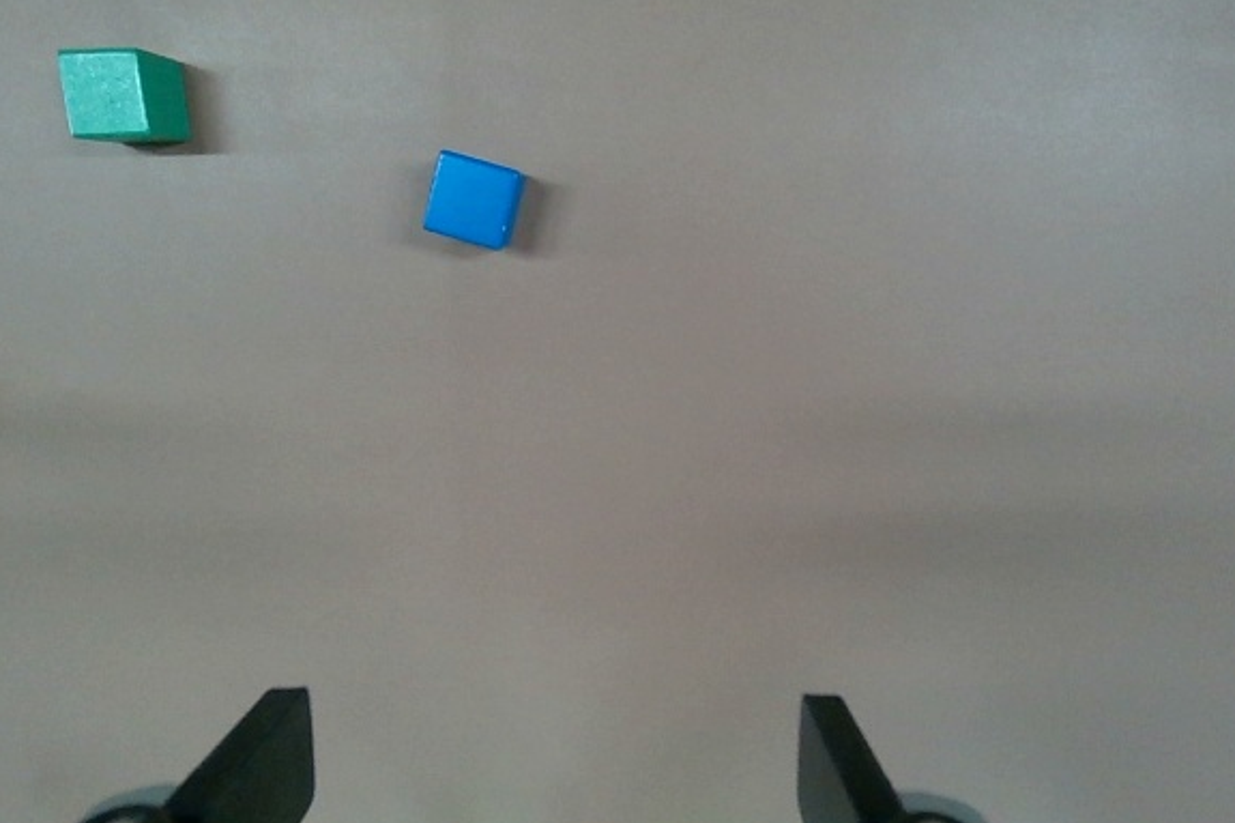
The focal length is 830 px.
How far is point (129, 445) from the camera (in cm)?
59.5
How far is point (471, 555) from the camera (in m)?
0.613
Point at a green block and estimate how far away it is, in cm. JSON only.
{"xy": [125, 91], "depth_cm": 49.5}
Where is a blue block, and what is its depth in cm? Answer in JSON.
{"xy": [473, 203], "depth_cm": 50.6}
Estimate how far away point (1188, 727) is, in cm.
64.4
